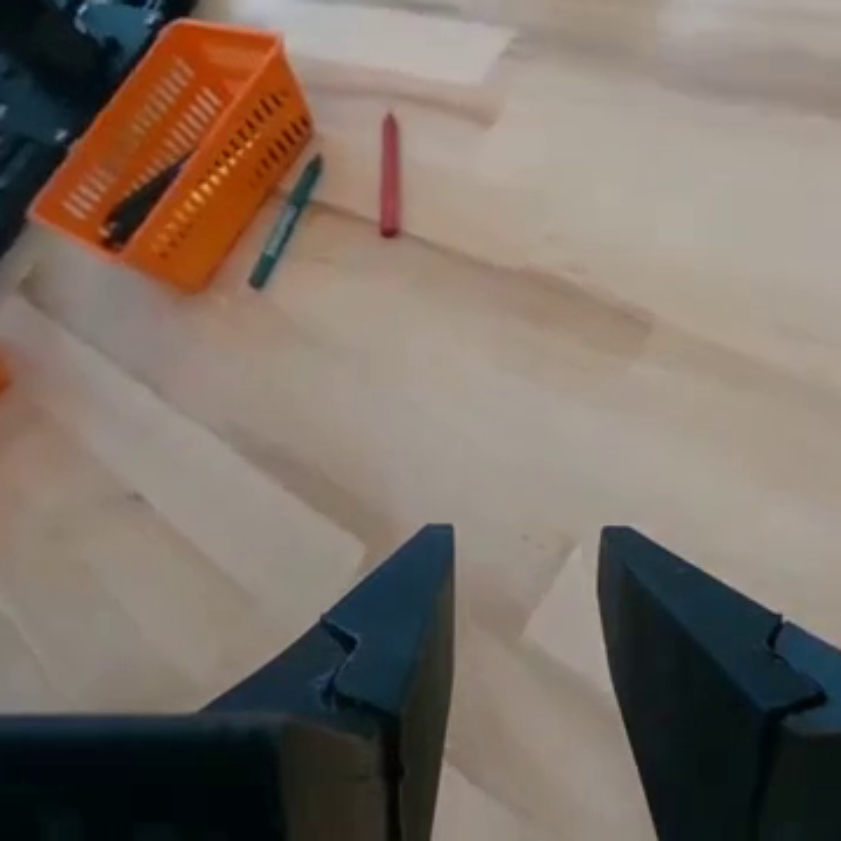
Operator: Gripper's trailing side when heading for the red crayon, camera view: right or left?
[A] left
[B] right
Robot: B
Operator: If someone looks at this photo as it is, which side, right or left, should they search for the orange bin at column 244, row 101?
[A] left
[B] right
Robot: A
